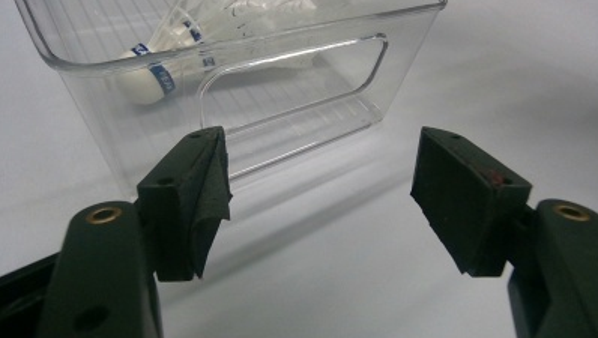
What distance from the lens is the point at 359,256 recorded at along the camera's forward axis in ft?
0.50

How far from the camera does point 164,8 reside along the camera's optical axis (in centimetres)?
24.0

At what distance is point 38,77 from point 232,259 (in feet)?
0.49

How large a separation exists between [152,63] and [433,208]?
90 millimetres

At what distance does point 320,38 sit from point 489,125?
168 mm

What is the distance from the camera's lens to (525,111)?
245mm

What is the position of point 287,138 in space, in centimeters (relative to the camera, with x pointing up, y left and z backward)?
(1.7, 0.6, -18.6)

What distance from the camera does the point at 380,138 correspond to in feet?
0.66

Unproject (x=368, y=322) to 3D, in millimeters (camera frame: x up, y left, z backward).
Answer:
(-65, -30, -136)

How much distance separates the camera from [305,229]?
0.513 feet

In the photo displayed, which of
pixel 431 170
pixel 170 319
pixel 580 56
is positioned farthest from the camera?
pixel 580 56

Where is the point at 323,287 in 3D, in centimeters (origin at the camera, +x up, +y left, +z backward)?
(-5.2, -1.1, -14.1)

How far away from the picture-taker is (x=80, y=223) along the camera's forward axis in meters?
0.07

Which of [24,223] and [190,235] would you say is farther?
[24,223]

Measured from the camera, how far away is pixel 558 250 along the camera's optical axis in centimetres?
6.0

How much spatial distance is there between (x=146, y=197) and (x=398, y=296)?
0.12 meters

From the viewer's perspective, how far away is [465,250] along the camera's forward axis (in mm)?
83

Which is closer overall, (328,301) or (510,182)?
(510,182)

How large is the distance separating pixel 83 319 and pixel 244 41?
8.4cm

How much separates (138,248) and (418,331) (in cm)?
12.2

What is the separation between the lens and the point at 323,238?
0.15 m

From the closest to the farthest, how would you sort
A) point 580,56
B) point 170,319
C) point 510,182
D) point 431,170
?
point 510,182 → point 431,170 → point 170,319 → point 580,56
